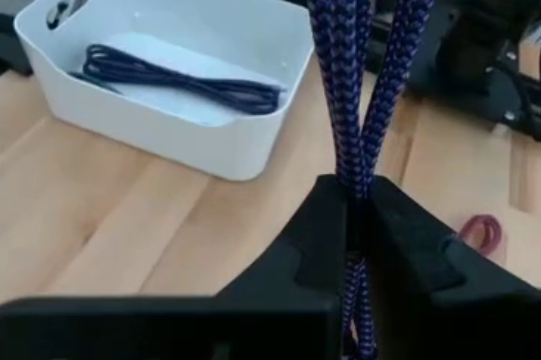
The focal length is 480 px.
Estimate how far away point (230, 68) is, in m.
0.448
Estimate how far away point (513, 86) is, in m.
0.485
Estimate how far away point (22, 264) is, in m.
0.289
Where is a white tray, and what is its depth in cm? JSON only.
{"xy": [199, 25], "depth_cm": 43.1}
